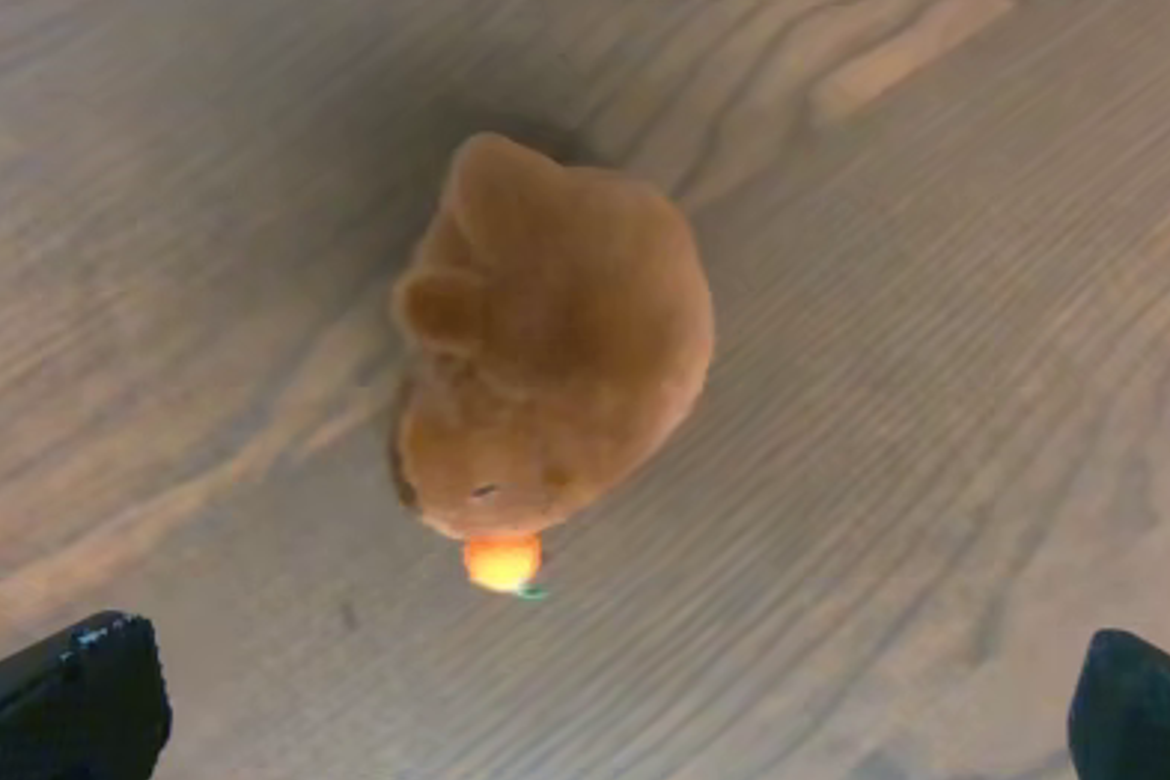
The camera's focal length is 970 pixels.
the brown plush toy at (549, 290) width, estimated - 9 centimeters.
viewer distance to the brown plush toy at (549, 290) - 26 centimeters.
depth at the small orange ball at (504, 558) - 28 centimeters.
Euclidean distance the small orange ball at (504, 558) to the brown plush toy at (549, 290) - 8 centimeters.
